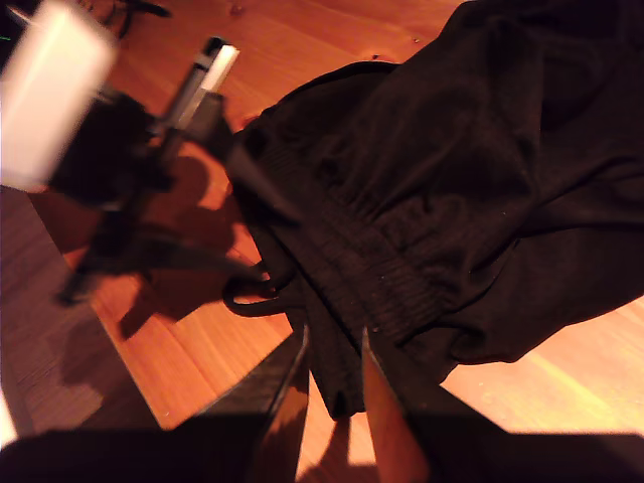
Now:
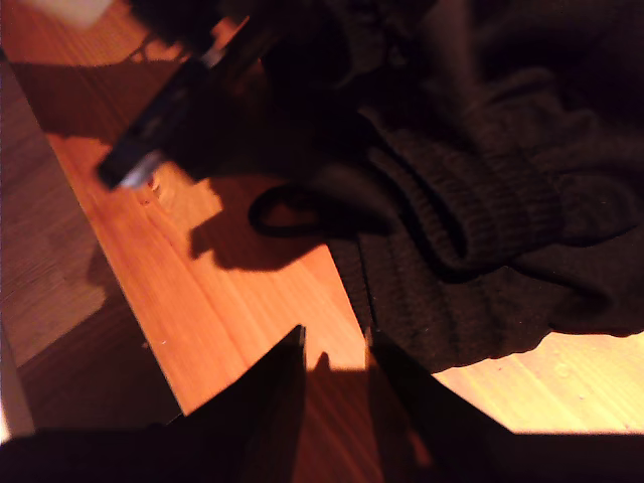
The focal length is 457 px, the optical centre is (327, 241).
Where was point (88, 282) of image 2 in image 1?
[88, 381]
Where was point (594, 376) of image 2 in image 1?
[508, 400]
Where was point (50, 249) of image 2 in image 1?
[50, 351]
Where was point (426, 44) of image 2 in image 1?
moved
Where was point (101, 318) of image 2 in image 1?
[102, 416]
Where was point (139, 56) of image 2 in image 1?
hidden
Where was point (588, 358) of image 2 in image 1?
[502, 386]
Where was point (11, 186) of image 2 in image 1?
[11, 294]
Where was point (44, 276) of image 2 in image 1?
[45, 379]
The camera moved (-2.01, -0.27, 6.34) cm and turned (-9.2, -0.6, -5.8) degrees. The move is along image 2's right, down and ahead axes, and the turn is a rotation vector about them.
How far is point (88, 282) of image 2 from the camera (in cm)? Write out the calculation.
Same point in image 1: (88, 381)
Lens distortion: small
With the camera's turn undone = (88, 381) rotated by (9.2, 0.6, 5.8) degrees = (92, 280)
Shift in x = 92 − 88 = 4 px, too small to triangulate
Depth ≈ 122.3 cm
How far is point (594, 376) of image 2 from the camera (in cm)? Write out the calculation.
Same point in image 1: (508, 400)
Lens distortion: small
With the camera's turn undone = (508, 400) rotated by (9.2, 0.6, 5.8) degrees = (493, 339)
Shift in x = 493 − 594 = -101 px
Pixels from centre = 493 − 327 = 166 px
Depth = (focal length × move right − pixels from centre × move ahead) ÷ shift = (457 × (-2.01) − 166 × 6.34) ÷ (-101) = (-918.57 − 1052.44) ÷ (-101) = -1971.01 ÷ (-101) = 19.5 cm
